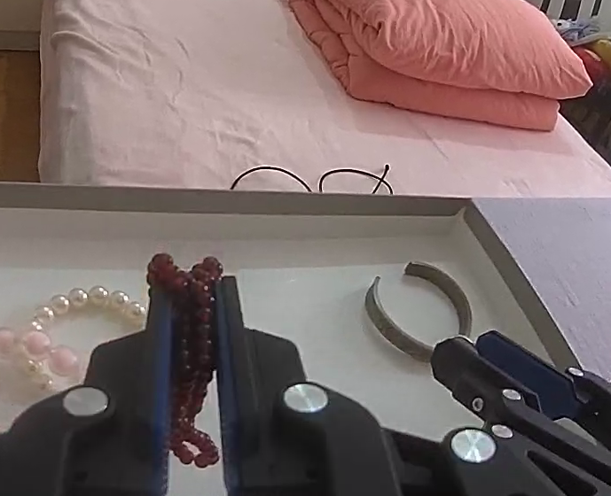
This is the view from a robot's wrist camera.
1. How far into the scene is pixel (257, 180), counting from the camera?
84.0 centimetres
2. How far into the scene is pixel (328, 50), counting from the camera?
123.2 centimetres
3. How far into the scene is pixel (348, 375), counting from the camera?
26.3 centimetres
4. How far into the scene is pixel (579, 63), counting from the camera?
125.2 centimetres
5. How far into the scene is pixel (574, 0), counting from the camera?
220.8 centimetres
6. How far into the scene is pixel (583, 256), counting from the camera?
42.4 centimetres
